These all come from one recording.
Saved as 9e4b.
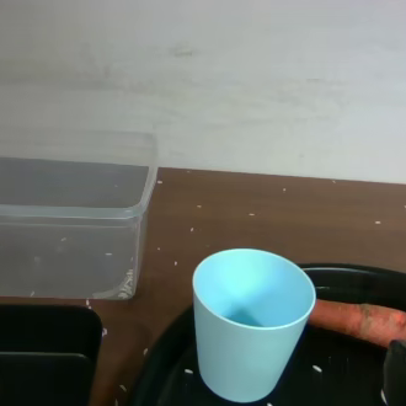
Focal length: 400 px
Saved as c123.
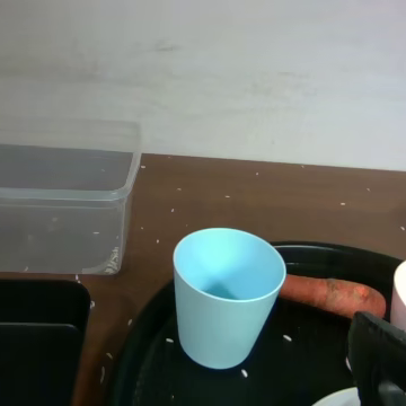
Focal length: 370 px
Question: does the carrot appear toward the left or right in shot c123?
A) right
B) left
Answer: A) right

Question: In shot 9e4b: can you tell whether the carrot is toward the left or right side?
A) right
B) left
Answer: A) right

